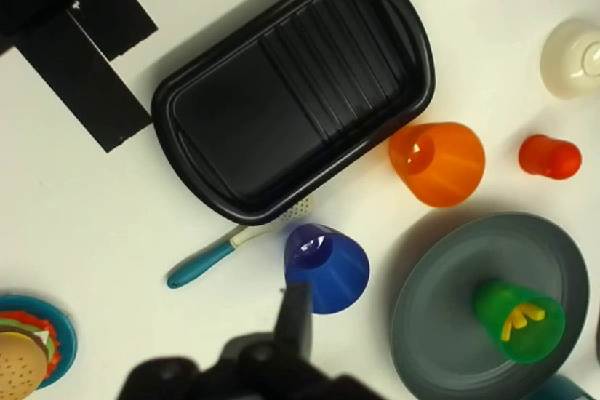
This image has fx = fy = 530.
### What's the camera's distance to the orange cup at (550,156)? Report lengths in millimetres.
552

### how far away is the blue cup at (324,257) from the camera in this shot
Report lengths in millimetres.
485

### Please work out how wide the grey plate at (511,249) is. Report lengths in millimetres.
255

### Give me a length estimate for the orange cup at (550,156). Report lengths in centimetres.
6.6

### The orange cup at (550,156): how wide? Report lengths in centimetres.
3.9

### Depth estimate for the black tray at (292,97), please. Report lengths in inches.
19.9

